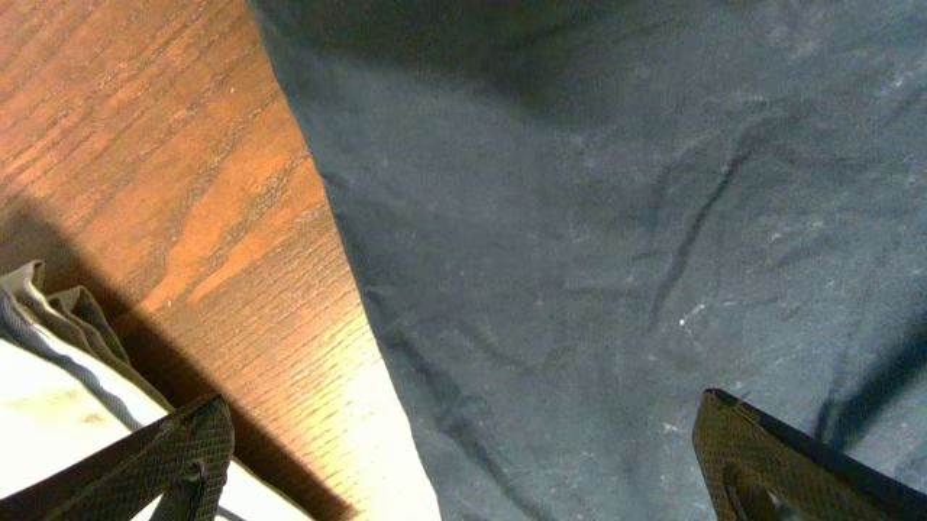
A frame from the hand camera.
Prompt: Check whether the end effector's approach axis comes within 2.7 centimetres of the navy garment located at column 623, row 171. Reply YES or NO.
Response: NO.

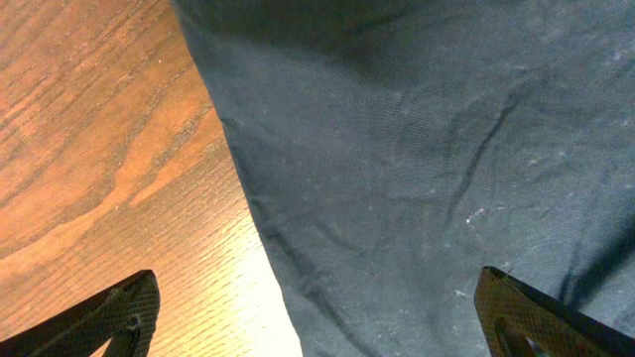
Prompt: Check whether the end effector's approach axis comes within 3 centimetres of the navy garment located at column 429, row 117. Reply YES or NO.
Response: NO.

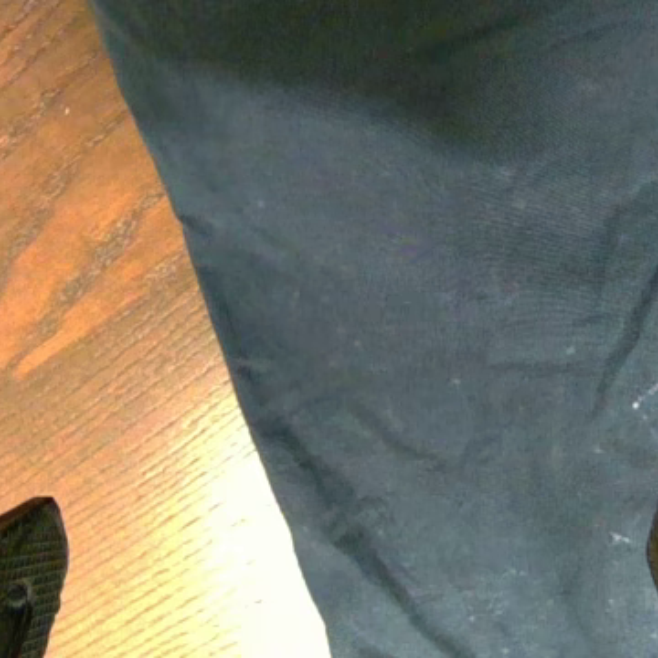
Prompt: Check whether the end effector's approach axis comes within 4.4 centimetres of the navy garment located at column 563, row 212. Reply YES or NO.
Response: NO.

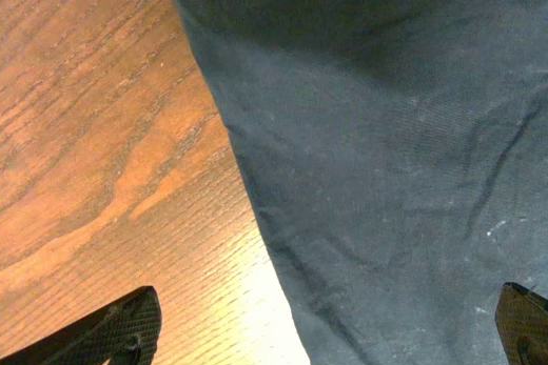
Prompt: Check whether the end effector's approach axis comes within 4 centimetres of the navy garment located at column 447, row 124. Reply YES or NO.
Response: NO.

